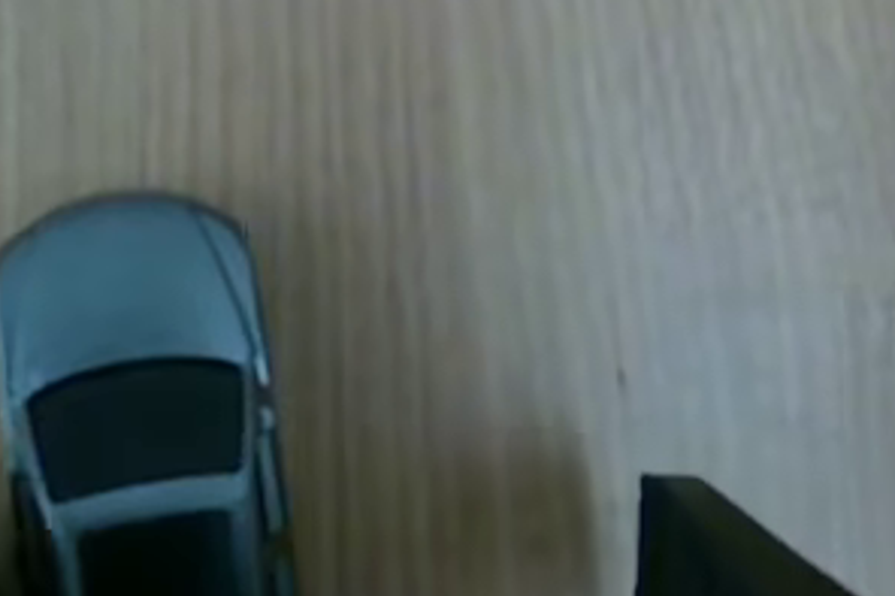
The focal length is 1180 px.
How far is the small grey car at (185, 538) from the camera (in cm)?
11.0
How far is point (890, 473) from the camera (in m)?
0.141
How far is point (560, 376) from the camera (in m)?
0.135
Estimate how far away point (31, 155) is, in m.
0.128
